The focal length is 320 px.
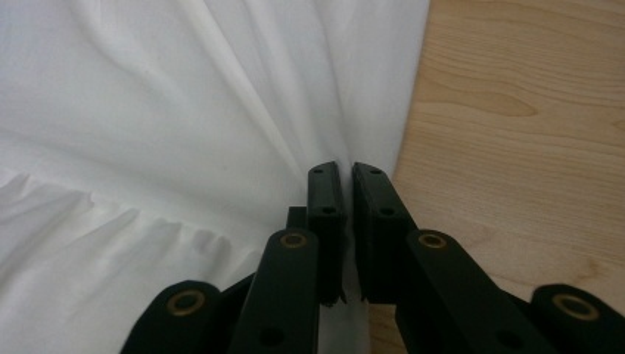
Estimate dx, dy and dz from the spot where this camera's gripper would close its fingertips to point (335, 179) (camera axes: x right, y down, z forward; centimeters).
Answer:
(-0.2, -0.6, -2.3)

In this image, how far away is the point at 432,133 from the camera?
127 millimetres

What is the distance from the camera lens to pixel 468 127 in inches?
5.03

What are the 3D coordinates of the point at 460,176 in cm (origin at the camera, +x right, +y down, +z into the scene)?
(5.5, 0.0, 11.9)

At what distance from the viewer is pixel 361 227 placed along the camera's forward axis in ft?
0.267

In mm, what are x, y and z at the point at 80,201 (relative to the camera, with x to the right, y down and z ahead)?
(-74, 8, 102)

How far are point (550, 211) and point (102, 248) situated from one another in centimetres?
14.8

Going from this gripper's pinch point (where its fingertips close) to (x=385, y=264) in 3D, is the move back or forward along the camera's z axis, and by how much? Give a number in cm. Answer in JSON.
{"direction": "back", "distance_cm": 3.8}

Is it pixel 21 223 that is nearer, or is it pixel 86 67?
pixel 21 223

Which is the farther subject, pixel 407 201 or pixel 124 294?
pixel 407 201

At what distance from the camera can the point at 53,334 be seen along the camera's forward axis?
83mm

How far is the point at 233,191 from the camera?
0.327 feet

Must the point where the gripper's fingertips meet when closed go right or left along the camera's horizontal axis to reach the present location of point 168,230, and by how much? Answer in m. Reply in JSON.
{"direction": "left", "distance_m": 0.052}

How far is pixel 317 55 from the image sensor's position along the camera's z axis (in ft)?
0.434

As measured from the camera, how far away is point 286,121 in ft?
0.375

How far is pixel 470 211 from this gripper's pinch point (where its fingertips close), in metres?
0.048

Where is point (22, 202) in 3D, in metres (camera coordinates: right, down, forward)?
(-0.092, 0.008, 0.101)

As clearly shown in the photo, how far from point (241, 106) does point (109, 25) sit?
90 millimetres

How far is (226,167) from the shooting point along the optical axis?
0.341 feet

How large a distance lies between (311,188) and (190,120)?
0.059 metres

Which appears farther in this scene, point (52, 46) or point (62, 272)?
point (52, 46)

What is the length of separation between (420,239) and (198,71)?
111mm

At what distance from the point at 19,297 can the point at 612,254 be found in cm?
18.1

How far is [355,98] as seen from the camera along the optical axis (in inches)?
4.69

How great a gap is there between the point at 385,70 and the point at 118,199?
10.8 cm
